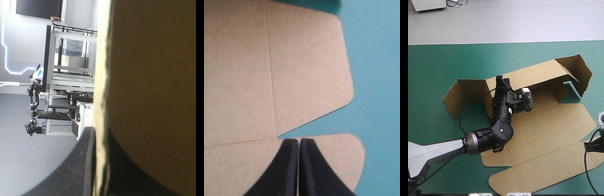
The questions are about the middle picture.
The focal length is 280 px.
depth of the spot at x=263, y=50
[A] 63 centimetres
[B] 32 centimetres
B
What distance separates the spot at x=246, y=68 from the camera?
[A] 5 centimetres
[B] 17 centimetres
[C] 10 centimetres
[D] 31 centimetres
D
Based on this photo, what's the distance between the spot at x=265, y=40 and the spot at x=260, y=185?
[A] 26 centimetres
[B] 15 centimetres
A
